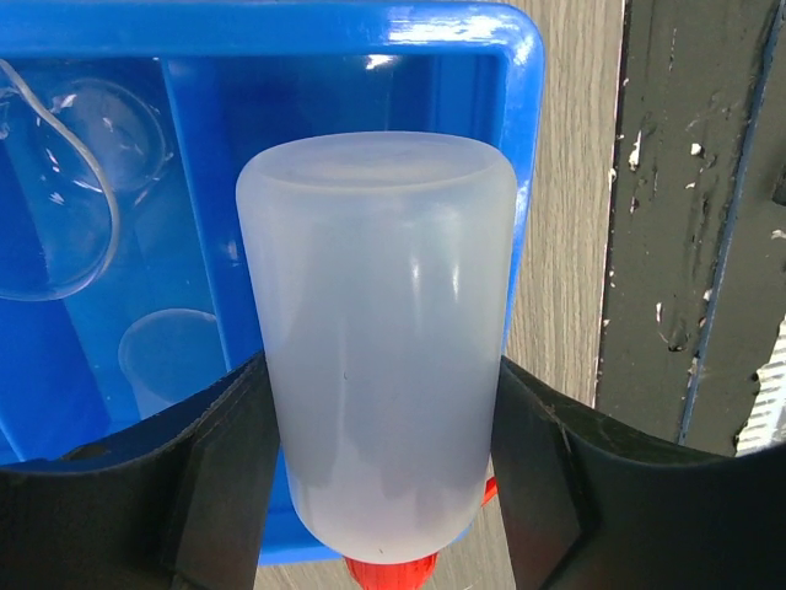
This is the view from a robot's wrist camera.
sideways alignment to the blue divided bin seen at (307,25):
left by 1.4 centimeters
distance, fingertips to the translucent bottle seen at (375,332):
5.7 centimeters
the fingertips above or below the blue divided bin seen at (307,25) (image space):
below
